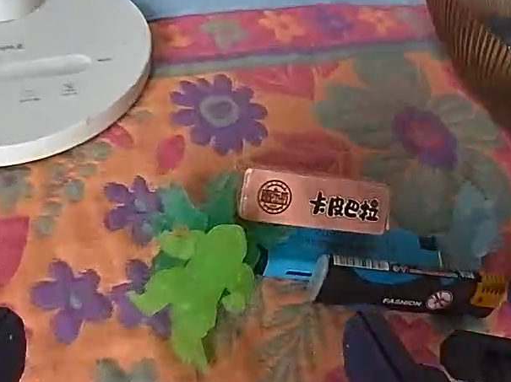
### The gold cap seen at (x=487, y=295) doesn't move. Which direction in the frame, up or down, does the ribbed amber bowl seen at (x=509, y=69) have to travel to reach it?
Down.

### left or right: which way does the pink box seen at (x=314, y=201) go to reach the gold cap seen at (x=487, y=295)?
Right.

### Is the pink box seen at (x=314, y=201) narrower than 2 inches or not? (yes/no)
Yes.

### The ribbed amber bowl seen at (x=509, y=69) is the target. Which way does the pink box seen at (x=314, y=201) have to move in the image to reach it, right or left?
Right.

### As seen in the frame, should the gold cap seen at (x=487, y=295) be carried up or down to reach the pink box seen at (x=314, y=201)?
Up.

